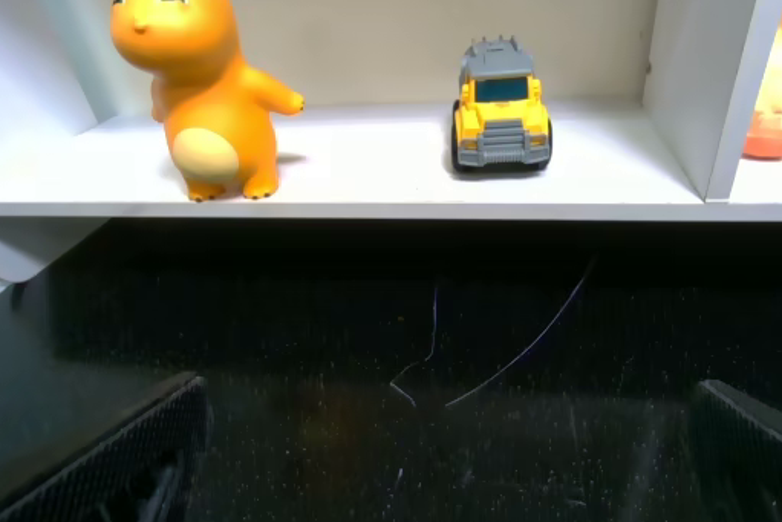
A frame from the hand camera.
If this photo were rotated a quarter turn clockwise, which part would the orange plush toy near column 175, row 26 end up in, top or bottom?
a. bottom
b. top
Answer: b.
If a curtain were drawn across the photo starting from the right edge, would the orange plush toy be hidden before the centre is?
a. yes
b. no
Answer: b.
